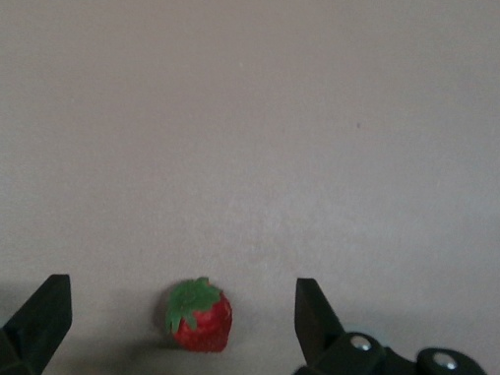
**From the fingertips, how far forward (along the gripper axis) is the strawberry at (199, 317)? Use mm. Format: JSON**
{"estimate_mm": 6}

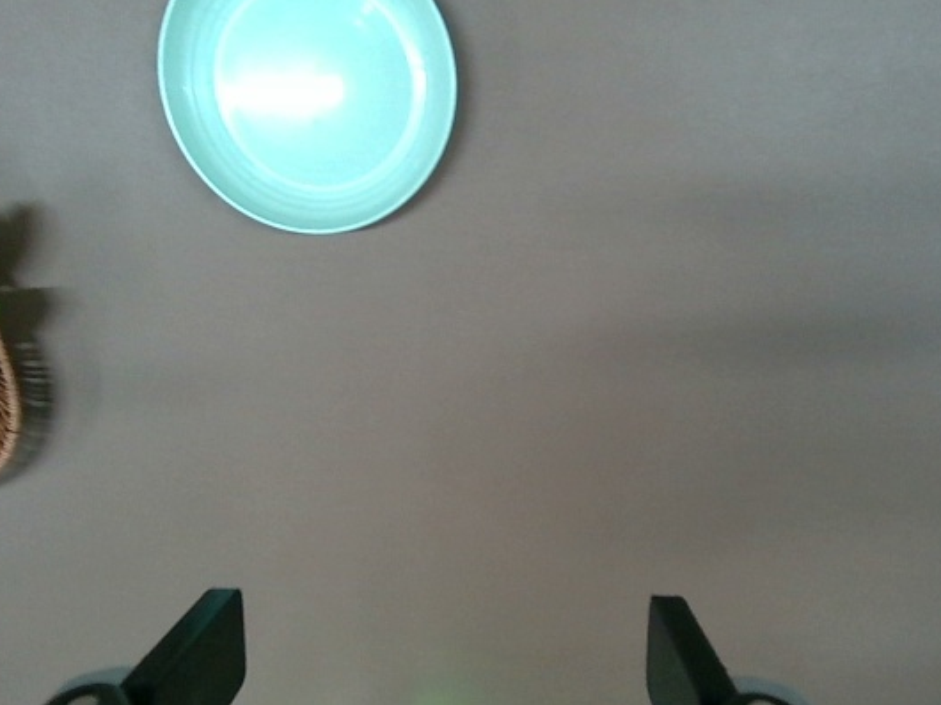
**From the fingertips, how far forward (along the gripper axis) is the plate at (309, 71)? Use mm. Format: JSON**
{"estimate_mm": 333}

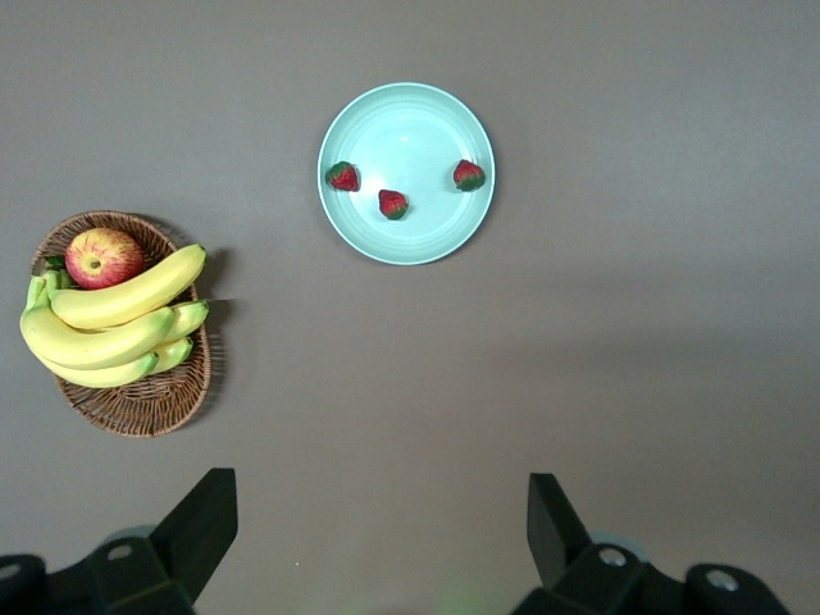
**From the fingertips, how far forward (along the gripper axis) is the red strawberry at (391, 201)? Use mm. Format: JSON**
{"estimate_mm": 405}

